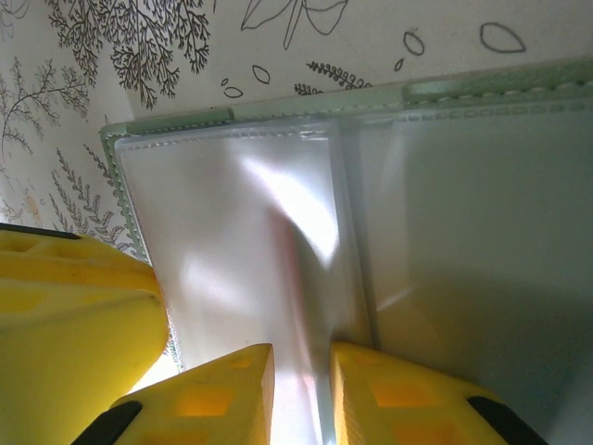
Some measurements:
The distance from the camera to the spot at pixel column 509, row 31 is 5.2 cm.
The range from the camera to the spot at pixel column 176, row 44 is 9.3 cm.
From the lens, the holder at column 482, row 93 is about 5.7 cm away.
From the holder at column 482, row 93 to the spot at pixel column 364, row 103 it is 2.0 cm.
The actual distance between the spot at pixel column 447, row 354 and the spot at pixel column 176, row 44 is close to 9.8 cm.
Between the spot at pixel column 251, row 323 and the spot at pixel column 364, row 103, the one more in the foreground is the spot at pixel column 364, row 103.
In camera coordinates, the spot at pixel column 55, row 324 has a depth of 7.0 cm.
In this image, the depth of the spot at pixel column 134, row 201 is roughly 12.4 cm.
